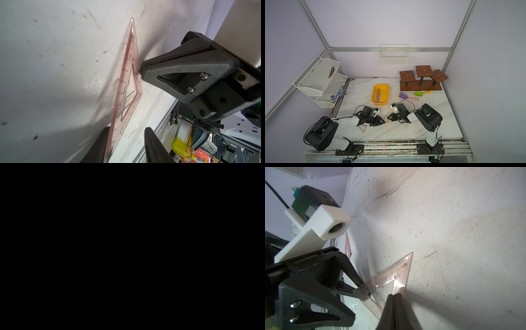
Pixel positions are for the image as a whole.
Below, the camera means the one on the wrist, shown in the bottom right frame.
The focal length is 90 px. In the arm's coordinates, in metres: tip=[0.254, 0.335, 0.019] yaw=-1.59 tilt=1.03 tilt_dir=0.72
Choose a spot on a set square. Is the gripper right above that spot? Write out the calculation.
Set square: at (400, 274)
Going straight down, the gripper lands at: (394, 298)
Offset right in the picture ~ 0.003 m
Offset up in the picture ~ 0.023 m
Picture right, in the arm's axes = (cos(yaw), sin(yaw)) = (cos(-1.59), sin(-1.59)) = (-0.019, -1.000)
Picture up, in the arm's axes = (-sin(yaw), cos(yaw)) = (1.000, -0.019)
Move = offset right * picture right + offset up * picture up = 0.003 * (-0.019, -1.000) + 0.023 * (1.000, -0.019) = (0.023, -0.003) m
Target = tip + move = (0.254, 0.335) + (0.023, -0.003) = (0.277, 0.332) m
Distance to move = sqrt(0.023**2 + (-0.003)**2) = 0.023 m
Lined up (within 0.02 m)? 0.023 >= 0.02, so no
